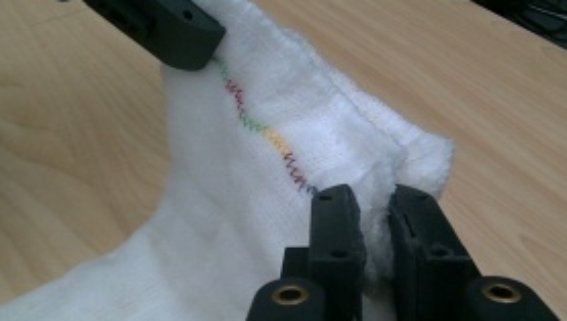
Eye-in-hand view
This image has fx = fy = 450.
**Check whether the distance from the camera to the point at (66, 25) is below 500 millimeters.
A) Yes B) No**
A

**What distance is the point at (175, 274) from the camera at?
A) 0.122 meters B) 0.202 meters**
B

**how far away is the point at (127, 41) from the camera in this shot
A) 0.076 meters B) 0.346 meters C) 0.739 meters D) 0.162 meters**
B

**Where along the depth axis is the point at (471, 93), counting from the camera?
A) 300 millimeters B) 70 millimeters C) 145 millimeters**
A

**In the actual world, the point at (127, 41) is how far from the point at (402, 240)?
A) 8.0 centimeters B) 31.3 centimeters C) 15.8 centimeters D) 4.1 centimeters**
B

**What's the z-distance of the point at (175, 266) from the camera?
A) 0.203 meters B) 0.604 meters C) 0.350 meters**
A

